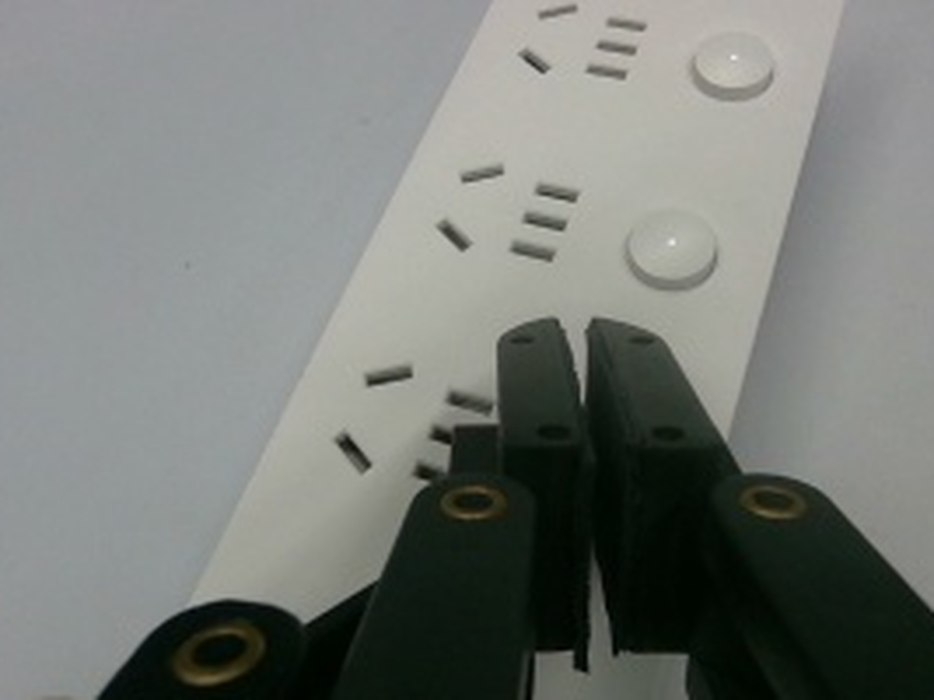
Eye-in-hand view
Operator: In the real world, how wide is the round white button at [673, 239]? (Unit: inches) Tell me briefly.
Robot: 0.6 inches, roughly.
